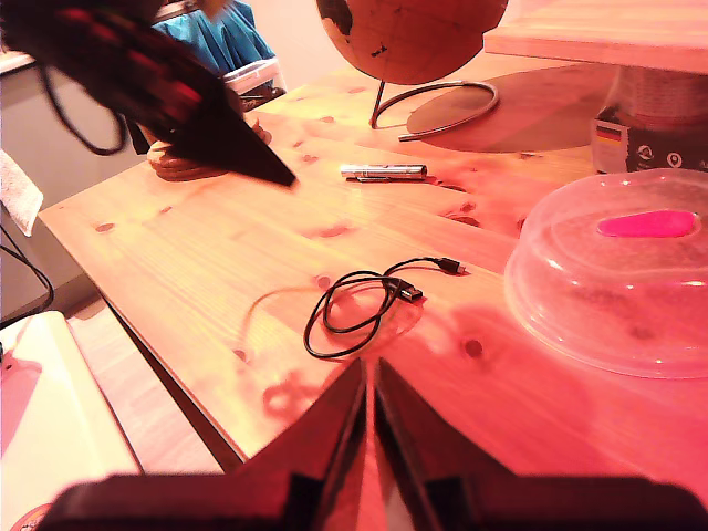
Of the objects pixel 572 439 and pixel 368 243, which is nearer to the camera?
pixel 572 439

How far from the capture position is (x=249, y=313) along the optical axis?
463mm

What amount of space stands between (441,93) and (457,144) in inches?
8.42

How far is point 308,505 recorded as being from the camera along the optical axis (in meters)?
0.064

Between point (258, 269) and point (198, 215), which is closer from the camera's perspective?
point (258, 269)

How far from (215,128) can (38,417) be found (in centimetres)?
27.8

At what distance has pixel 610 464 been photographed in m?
0.268

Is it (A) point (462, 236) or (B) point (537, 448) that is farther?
(A) point (462, 236)

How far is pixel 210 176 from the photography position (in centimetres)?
77.9

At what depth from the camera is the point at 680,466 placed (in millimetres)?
258

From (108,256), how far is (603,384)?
580mm

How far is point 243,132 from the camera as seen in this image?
0.334m

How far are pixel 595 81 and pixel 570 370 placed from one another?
0.538 meters

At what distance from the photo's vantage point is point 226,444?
0.391 m

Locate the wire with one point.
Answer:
(365,304)

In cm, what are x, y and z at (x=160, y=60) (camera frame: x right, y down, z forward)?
(-11.4, -11.8, 28.9)

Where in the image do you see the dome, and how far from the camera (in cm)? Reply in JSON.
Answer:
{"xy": [620, 278], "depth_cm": 31.9}

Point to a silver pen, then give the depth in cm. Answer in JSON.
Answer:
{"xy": [384, 170], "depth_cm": 60.8}

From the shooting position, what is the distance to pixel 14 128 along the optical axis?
1.699 meters

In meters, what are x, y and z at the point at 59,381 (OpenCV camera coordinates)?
(-0.260, 0.100, 0.436)
